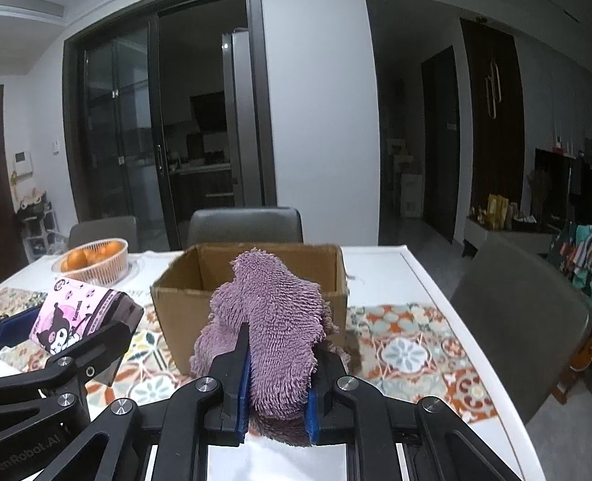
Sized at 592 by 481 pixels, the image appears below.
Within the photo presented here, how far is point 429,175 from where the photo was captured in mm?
3205

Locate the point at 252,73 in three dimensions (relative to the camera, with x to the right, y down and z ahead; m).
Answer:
(-0.238, -0.987, 1.437)

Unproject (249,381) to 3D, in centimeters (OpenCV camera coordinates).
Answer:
(-1.4, 4.5, 8.2)

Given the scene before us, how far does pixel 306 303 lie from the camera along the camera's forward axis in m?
0.106

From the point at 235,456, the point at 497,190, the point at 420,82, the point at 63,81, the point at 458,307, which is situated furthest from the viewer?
the point at 420,82

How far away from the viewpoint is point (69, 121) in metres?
1.429

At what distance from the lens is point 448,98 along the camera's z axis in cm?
237.3

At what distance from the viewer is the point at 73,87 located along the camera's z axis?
137.1 cm

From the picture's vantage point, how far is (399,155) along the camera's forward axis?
11.608ft

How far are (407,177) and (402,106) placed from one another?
1.018 metres

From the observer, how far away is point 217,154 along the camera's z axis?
11.809 feet

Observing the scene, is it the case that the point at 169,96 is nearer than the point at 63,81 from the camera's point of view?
No

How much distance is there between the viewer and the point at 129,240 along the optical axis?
0.859 metres

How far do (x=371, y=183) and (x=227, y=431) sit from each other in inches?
61.60

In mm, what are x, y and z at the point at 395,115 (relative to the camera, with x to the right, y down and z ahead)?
(1412, -1743, 3488)

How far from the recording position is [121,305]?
0.127m

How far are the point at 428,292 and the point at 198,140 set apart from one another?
12.095 ft

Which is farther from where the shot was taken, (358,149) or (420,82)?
(420,82)

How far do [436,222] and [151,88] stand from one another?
10.393ft

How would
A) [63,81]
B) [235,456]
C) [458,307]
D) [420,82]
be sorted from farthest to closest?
1. [420,82]
2. [63,81]
3. [458,307]
4. [235,456]

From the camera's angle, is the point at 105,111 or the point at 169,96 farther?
the point at 169,96

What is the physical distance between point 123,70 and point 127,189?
2.869 feet

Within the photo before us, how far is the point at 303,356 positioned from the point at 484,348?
1.624 ft
